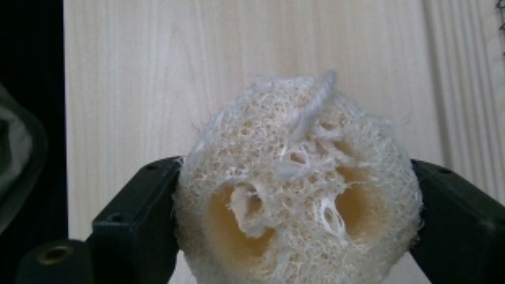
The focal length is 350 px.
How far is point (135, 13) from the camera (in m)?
0.208
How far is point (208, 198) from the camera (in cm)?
7.5
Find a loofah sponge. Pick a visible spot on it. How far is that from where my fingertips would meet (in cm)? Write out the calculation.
Where the fingertips would meet: at (285, 174), depth ≈ 11.2 cm
Loofah sponge: at (297, 195), depth ≈ 7.2 cm
Ahead = object depth − fingertip depth = 7.2 − 11.2 = -4.0 cm
Right of the fingertips ≈ -0.1 cm
Down from the fingertips ≈ 0.2 cm
Straight-line distance = √(ahead² + right² + down²) = √((-4.0)² + (-0.1)² + 0.2²) = 4.0 cm
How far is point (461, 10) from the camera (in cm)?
18.9
